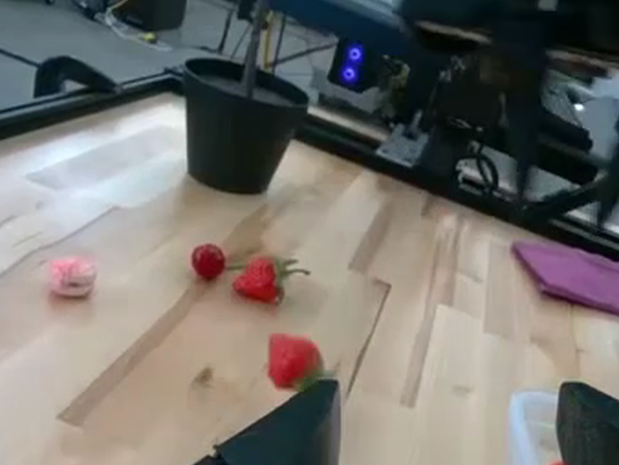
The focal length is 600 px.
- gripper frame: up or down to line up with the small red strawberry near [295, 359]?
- It's down.
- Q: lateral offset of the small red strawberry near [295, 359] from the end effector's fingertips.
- Maybe 7.5 centimetres to the left.
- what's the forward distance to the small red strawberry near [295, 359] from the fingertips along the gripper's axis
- Estimated 24.3 centimetres.
